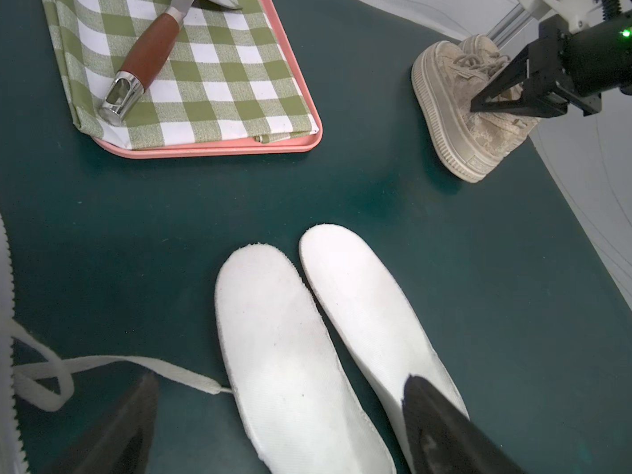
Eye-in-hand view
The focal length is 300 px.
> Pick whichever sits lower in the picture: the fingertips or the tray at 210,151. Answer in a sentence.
In the picture, the fingertips appear lower than the tray at 210,151.
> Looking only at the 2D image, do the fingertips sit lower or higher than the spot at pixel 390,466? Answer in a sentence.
The fingertips are higher in the 2D image.
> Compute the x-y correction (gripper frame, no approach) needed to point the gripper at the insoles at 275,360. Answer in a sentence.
Shift 0.5cm left and 7.2cm down.
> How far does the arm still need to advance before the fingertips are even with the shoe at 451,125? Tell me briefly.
The shoe at 451,125: 35.2cm.
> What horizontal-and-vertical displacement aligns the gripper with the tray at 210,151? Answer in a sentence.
The offset is 6.1cm left and 3.1cm up.
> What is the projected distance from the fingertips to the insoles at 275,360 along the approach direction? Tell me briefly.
7.7cm or so.
